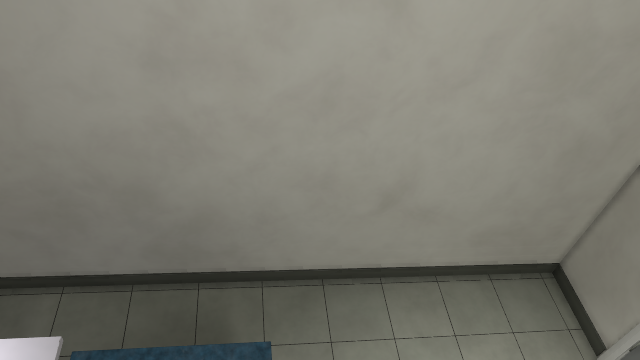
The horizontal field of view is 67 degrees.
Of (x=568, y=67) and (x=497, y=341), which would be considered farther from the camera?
(x=497, y=341)

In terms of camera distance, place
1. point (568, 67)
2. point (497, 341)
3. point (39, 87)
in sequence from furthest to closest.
point (497, 341) > point (568, 67) > point (39, 87)

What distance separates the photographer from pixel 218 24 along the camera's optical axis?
4.664 ft

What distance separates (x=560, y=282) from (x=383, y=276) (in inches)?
38.33

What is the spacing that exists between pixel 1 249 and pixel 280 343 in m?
1.245

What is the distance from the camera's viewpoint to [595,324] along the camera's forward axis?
7.748ft

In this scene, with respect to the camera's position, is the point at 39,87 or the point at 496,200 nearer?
the point at 39,87

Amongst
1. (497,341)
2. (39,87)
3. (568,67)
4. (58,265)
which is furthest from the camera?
(497,341)

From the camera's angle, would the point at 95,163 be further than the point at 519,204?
No

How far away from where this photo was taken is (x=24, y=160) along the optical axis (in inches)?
66.81

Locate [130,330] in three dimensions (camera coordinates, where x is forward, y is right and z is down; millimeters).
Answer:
(2134, -836, 664)

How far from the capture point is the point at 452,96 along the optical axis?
171.7cm

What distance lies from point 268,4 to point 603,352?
220.6cm

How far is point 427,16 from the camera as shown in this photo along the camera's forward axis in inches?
58.37

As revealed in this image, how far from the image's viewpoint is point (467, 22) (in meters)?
1.513

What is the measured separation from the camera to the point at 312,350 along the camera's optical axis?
217.7cm

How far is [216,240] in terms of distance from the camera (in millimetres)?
2141

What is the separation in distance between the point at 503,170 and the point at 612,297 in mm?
866

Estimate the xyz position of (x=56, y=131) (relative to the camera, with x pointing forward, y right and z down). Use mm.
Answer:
(1625, -886, -163)

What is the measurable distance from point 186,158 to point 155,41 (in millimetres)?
477

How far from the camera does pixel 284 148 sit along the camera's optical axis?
180.0 centimetres

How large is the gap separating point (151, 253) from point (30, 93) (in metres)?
0.891

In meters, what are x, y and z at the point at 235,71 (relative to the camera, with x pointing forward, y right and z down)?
(1.541, -0.269, -0.346)
